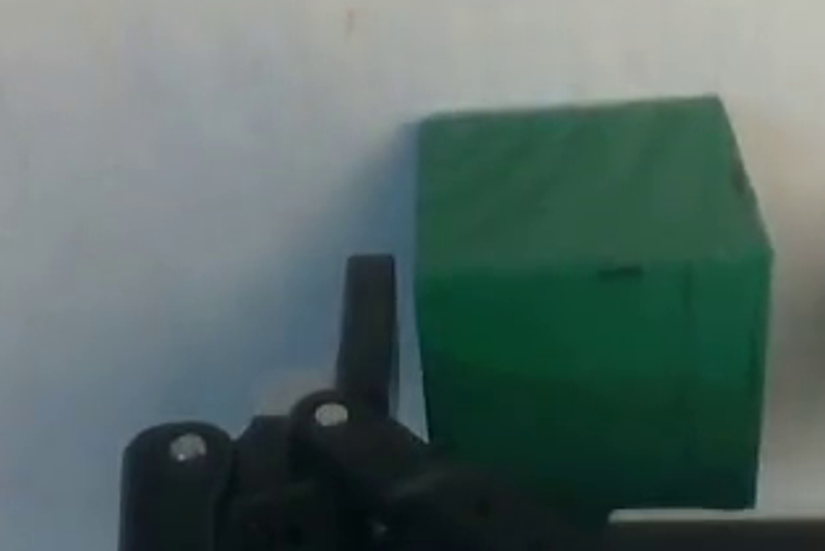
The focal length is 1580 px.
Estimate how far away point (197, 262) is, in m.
0.271
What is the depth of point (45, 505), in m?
0.305
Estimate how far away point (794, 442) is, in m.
0.295
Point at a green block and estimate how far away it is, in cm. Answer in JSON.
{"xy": [593, 246], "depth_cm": 21.9}
